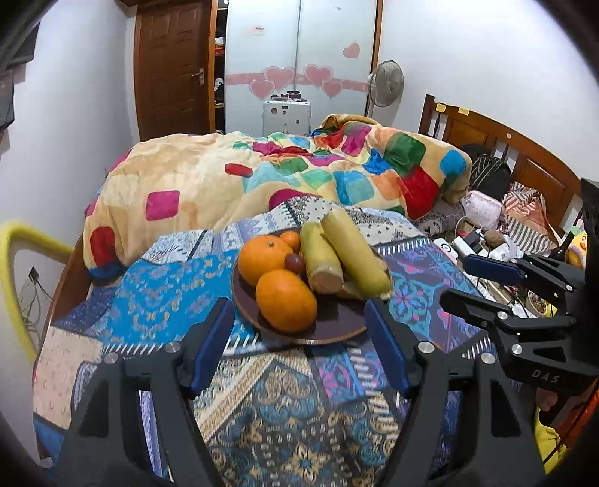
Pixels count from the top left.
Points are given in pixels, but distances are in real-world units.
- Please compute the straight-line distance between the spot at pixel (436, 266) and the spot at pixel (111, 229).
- 720 mm
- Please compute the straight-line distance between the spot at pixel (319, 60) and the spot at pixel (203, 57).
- 1197 mm
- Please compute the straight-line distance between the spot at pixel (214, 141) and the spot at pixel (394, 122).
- 1636 mm
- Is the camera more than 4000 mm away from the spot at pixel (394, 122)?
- no
